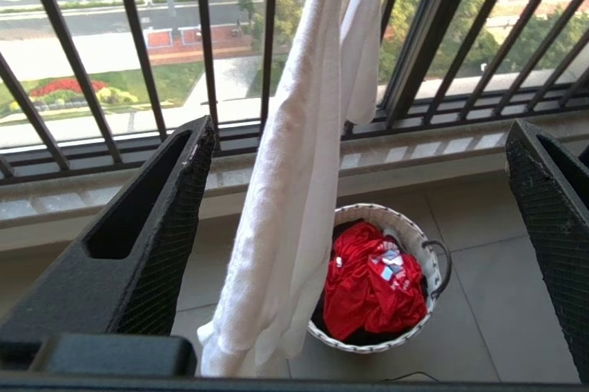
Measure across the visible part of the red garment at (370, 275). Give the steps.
True size ~ 27.6 cm
Opposite edges: (364, 222), (377, 333)
Size in the image = sqrt((377 - 364)**2 + (333 - 222)**2) = 112 px
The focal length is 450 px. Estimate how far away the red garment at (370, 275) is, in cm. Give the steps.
Depth = focal length * true size / size in the image = 450 * 27.6 / 112 = 110.9 cm
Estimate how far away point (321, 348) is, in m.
1.245
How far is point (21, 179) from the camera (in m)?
1.074
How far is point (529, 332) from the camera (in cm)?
137.2
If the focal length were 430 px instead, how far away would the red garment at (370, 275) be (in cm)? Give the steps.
Depth = focal length * true size / size in the image = 430 * 27.6 / 112 = 106.0 cm
